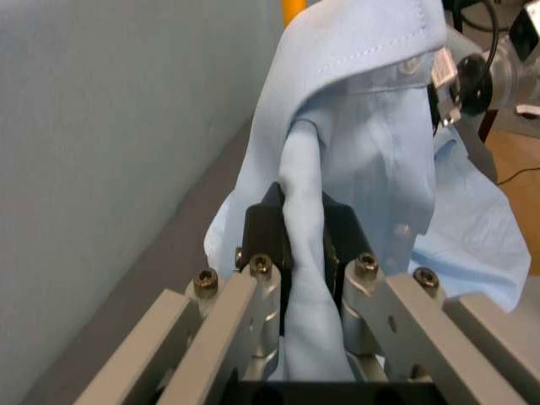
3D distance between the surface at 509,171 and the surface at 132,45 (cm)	124.6
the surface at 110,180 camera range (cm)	47.5
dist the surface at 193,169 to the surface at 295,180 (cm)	55.8
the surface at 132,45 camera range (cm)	45.8
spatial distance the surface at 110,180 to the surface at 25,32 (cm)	18.9
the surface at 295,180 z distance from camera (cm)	11.5
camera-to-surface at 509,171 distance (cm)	100.3
